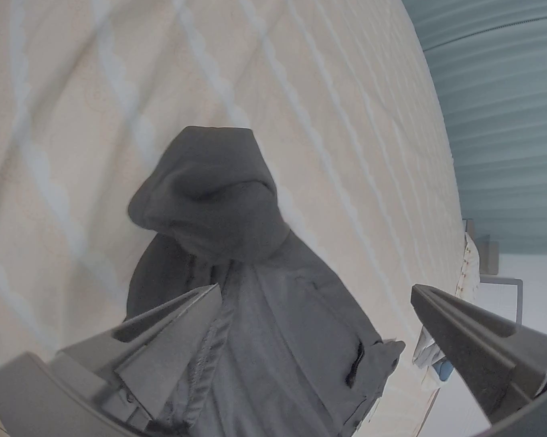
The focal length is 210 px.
Q: the point at <335, 275> or the point at <430, 63> nearer to camera
A: the point at <335, 275>
Q: Give me the depth of the point at <317, 235>. No need to be exact.
A: 23 cm
Q: Measure the straight-line distance from the point at <205, 223> to the point at <430, 63>. No need to be exact.
A: 141 cm
